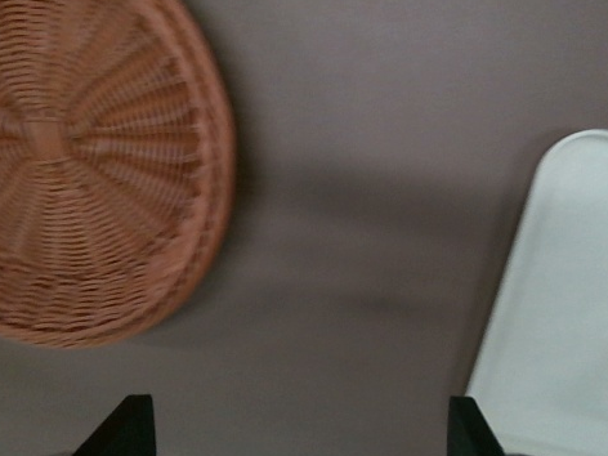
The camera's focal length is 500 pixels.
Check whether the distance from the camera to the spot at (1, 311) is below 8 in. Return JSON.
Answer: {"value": false}
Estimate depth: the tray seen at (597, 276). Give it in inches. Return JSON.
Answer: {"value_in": 13.3}
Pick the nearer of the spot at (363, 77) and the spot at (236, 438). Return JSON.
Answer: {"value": "spot at (363, 77)"}
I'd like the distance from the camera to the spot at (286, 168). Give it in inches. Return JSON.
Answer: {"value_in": 14.3}
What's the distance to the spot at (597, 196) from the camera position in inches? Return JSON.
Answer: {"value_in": 12.8}
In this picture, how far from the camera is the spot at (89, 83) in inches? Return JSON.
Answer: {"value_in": 14.2}
